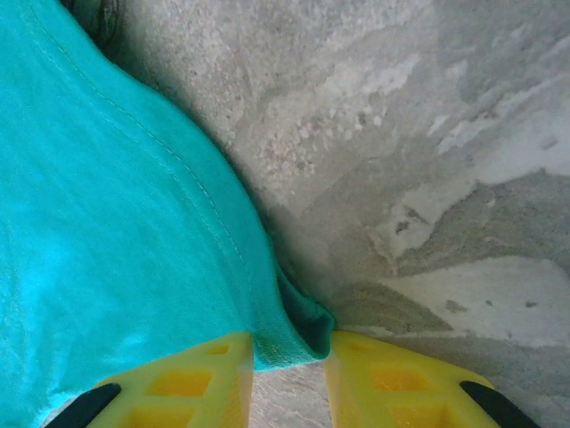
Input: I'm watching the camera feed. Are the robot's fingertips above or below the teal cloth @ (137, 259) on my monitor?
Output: The robot's fingertips appear below the teal cloth @ (137, 259) in the image.
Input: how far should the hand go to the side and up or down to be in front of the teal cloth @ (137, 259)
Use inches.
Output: Just 2.0 in to the left and 0.3 in up.
